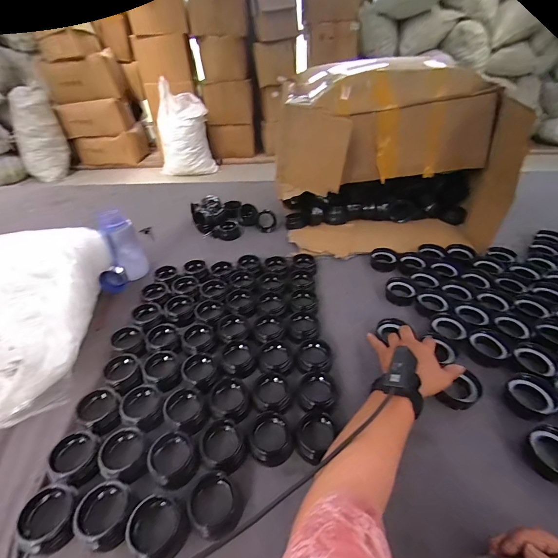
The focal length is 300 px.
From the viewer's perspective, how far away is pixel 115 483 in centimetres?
38.3

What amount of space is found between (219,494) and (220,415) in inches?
4.47

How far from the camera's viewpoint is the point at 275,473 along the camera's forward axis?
422 mm

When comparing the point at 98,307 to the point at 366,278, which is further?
the point at 366,278

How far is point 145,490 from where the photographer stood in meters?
0.40

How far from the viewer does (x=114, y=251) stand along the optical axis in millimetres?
723

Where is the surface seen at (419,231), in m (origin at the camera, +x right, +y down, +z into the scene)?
(0.407, -0.137, 0.874)

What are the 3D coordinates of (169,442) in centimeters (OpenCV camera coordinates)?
(-15.4, 23.0, 42.6)

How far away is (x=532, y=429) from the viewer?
42.6 cm

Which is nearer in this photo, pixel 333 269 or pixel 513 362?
pixel 513 362

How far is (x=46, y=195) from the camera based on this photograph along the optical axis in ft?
4.32

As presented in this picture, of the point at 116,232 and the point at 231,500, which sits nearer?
the point at 231,500

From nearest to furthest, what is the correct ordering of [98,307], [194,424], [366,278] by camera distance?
1. [194,424]
2. [98,307]
3. [366,278]

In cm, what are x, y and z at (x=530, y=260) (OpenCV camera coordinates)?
(56.2, -4.2, 67.6)

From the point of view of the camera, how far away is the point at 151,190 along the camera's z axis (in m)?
1.38

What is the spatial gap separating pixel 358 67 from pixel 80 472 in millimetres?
1098

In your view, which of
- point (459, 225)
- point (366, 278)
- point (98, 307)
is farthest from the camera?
point (459, 225)

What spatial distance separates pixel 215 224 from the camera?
0.95m

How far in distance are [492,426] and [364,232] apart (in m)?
0.59

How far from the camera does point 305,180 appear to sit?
34.31 inches

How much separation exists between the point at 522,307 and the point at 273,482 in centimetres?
55.3

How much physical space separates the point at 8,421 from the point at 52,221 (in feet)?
3.20

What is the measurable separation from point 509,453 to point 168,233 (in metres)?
0.94
